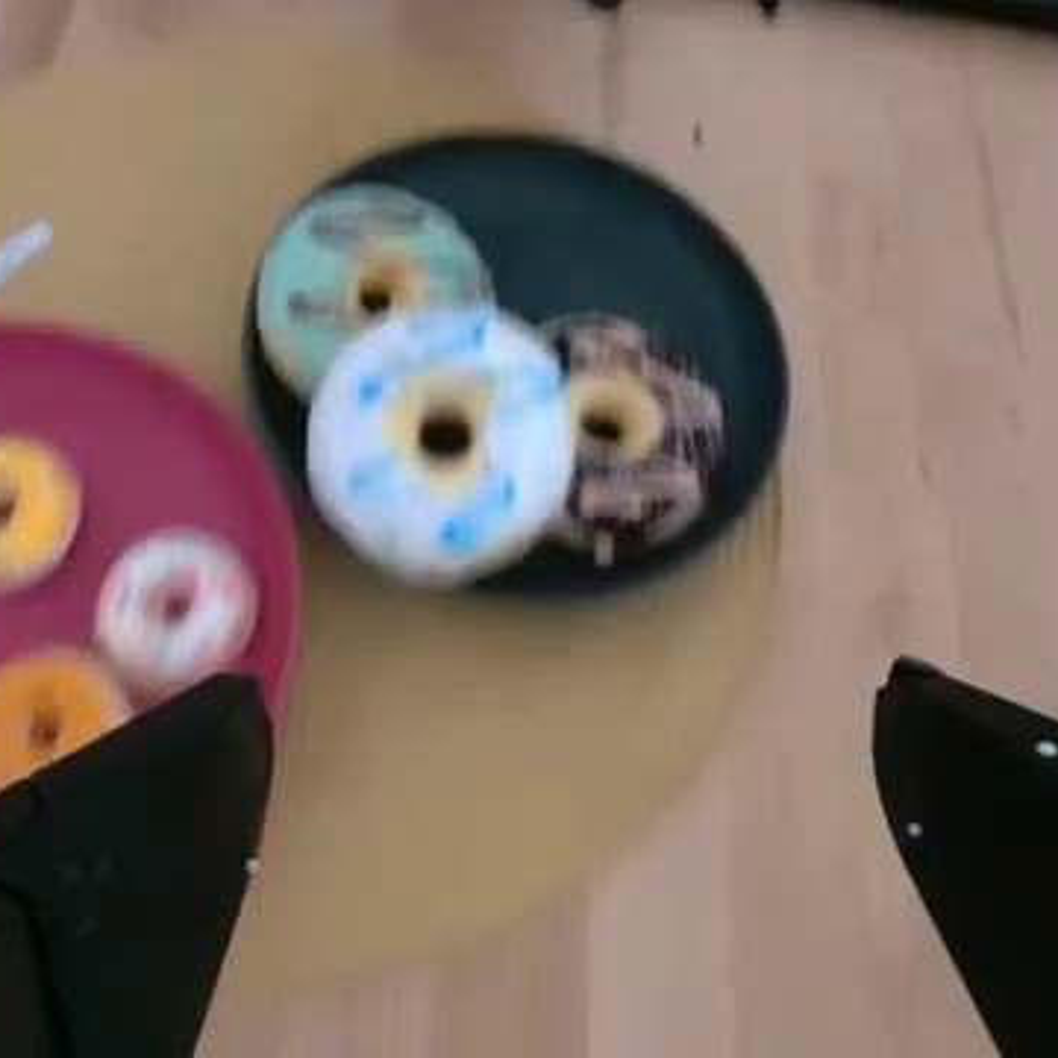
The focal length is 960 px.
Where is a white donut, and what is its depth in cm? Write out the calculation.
Pixel: (439, 427)
Edges: (442, 310), (442, 586)
Size in the image = 586 - 310 = 276 px
Physical size ~ 8.9 cm
Depth = focal length * physical size / size in the image = 960 * 8.9 / 276 = 31.0 cm
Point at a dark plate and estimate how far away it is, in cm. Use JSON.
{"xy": [598, 245], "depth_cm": 39.0}
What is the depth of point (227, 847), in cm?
9.0
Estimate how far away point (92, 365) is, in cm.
33.2
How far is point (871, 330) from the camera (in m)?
0.407
